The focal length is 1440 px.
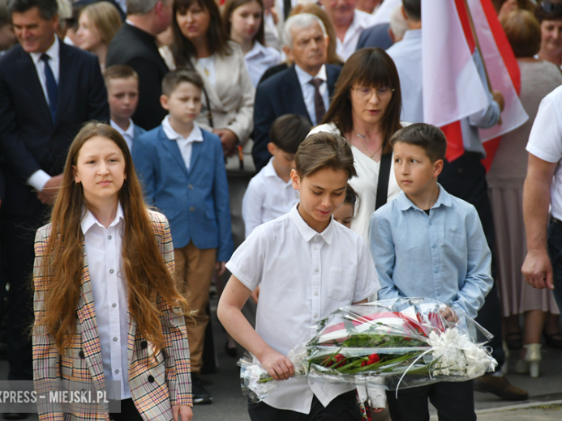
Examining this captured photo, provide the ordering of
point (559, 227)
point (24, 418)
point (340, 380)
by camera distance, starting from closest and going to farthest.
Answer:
point (340, 380) → point (559, 227) → point (24, 418)

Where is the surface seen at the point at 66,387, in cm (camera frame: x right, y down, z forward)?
(-92, 77, 622)

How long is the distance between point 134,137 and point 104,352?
18.3 ft

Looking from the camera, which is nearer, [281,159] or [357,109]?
[357,109]

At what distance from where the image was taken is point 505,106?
36.2 feet

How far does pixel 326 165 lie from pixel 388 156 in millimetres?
2108

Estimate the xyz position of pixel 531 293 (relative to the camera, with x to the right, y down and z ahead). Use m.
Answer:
(2.03, 0.67, 11.65)

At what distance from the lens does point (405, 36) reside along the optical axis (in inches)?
433

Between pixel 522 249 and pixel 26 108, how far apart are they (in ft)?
13.7

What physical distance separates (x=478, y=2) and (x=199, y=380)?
11.5 feet

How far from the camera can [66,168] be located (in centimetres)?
659

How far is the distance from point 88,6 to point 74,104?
4.07 metres

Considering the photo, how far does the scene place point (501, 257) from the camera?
460 inches

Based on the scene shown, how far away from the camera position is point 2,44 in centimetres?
1283

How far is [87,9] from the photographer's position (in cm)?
1418

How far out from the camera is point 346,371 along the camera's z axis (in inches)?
231

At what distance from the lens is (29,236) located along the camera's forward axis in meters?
10.5

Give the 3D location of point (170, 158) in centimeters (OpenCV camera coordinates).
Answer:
(-83, -39, 1081)

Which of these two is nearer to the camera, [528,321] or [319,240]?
[319,240]

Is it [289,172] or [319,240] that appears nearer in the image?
[319,240]

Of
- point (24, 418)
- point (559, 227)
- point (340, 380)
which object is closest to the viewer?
point (340, 380)

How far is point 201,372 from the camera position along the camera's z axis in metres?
11.9

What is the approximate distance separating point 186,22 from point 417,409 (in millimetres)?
6113
